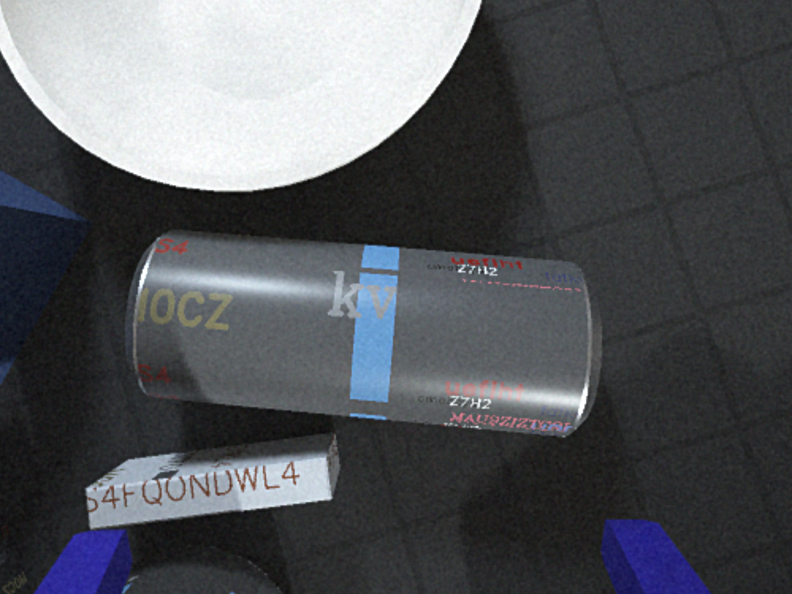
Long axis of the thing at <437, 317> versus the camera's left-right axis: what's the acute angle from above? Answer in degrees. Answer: 5
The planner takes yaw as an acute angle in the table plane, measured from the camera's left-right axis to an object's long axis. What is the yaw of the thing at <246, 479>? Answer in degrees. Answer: 8
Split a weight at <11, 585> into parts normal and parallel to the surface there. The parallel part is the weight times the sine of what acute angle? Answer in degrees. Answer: 90
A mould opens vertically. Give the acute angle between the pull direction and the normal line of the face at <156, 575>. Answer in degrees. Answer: 90
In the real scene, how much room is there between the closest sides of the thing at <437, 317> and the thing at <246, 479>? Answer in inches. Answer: 0.5
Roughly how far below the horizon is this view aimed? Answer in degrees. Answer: 88
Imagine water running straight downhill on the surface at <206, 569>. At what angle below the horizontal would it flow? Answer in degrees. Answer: 90
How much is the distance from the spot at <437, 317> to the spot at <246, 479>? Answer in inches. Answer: 3.0
